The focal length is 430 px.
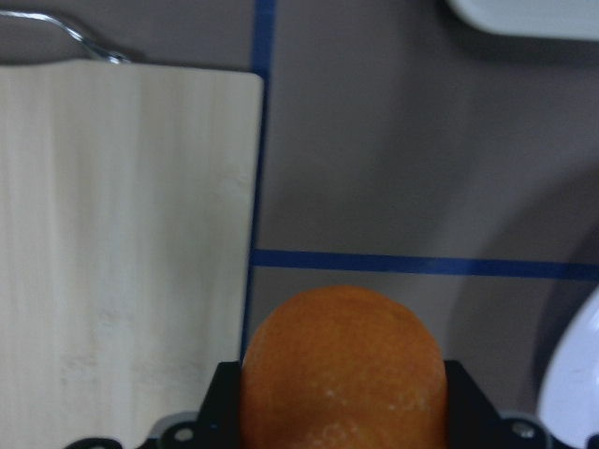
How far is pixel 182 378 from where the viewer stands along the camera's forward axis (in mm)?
244

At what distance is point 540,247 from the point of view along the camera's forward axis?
23.8 centimetres

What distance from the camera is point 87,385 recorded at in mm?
242

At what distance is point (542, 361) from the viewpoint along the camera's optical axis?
0.855 ft

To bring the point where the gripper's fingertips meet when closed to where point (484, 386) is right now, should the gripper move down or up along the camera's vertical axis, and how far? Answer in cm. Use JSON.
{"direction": "down", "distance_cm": 4.0}

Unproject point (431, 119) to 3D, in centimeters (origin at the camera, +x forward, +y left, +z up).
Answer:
(21.4, -6.4, 5.3)

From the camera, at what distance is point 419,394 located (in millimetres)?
135

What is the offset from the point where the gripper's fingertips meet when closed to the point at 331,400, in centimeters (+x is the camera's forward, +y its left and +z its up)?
(-3.0, 0.3, 0.5)

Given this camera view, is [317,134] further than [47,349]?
No

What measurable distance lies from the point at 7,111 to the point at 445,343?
0.256 metres

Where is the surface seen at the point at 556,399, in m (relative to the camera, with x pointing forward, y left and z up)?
(0.229, -0.135, -0.092)

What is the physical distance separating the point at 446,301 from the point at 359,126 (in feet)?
0.363

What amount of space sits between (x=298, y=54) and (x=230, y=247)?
0.325 ft

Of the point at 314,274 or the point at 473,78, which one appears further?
the point at 314,274

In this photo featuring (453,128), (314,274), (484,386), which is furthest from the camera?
(484,386)

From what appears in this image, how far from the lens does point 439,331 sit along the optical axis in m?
0.251

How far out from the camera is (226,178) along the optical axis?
0.694ft

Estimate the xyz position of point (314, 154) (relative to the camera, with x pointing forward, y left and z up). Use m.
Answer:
(0.216, -0.006, 0.036)

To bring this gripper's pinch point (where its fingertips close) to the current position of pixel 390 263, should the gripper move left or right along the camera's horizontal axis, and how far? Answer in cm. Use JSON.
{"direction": "right", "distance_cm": 3.6}

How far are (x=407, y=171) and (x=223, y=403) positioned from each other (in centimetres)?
14.7

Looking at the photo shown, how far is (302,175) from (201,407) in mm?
127

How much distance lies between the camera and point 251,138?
0.207m

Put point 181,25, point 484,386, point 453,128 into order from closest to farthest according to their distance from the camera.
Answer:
point 181,25
point 453,128
point 484,386

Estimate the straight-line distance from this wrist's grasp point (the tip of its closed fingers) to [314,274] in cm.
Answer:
8.2

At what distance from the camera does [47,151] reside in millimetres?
204

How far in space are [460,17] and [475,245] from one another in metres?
0.115
